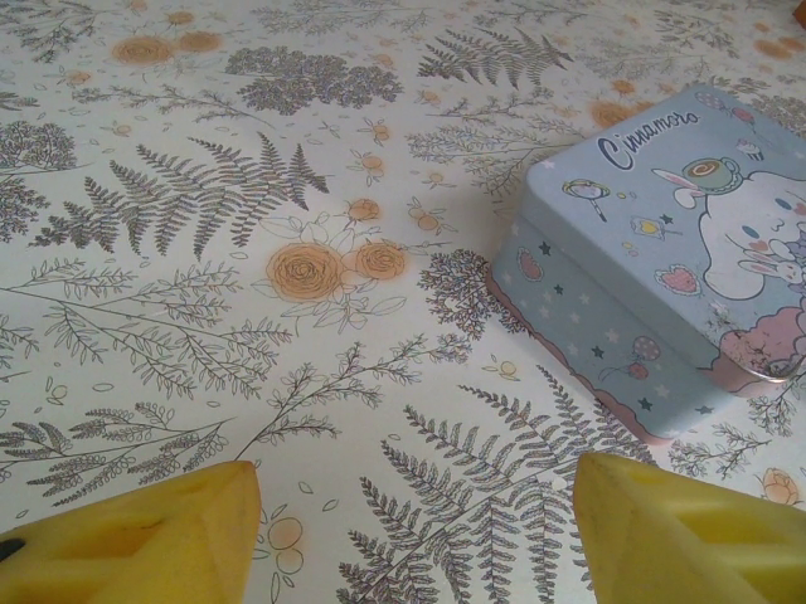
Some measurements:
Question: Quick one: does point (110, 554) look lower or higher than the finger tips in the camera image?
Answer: lower

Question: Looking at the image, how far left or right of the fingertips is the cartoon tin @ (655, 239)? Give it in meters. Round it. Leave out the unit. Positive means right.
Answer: 0.10

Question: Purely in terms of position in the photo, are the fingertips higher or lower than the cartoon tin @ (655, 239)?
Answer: lower

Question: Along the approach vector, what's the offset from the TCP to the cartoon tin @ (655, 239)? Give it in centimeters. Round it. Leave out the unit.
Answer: 13

